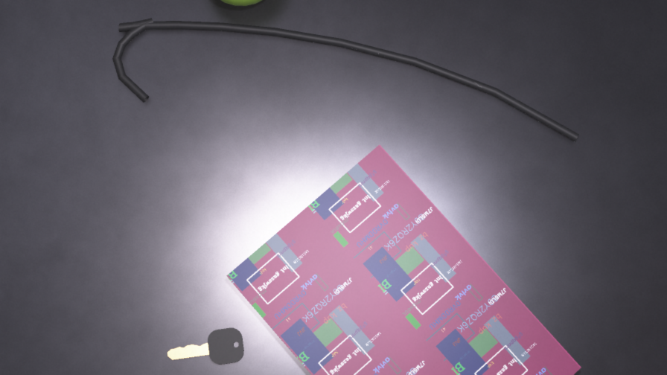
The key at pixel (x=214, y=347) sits 83 cm from the camera.
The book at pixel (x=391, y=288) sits 83 cm from the camera.
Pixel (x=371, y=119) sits 87 cm from the camera.
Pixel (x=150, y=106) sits 87 cm from the camera.
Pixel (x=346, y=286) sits 83 cm from the camera.
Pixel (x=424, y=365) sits 82 cm from the camera.
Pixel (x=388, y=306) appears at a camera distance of 83 cm.
